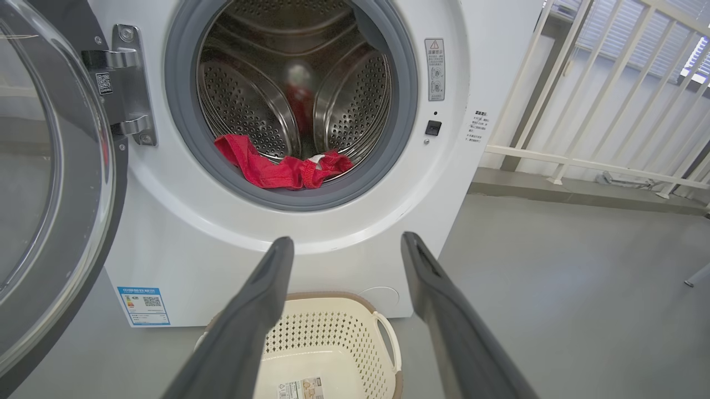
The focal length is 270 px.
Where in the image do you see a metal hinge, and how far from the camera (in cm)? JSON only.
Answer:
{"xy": [130, 83], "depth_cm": 28.8}

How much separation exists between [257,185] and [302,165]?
8.4cm

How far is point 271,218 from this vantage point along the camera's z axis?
1.417ft

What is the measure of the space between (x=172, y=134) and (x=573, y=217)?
1578mm

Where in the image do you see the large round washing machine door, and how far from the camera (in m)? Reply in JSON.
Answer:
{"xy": [52, 183], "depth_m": 0.216}

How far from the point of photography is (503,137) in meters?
1.370

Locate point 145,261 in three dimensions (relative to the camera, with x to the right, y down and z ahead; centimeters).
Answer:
(-31.7, 10.3, 40.4)

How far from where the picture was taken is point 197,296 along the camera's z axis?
0.458 meters

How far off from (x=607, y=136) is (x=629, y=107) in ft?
0.555

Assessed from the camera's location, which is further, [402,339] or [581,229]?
[581,229]

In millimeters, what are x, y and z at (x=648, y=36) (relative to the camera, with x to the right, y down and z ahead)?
(1329, -708, 1121)

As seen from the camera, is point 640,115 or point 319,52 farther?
point 640,115

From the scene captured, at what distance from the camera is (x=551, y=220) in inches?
46.71

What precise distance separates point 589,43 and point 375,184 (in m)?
1.381

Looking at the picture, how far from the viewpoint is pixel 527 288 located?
78.2cm

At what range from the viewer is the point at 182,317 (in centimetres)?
47.9

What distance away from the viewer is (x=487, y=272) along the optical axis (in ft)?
2.662

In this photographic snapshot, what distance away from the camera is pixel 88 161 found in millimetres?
220

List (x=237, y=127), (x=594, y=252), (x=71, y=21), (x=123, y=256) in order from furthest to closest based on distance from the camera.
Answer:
(x=594, y=252)
(x=237, y=127)
(x=123, y=256)
(x=71, y=21)
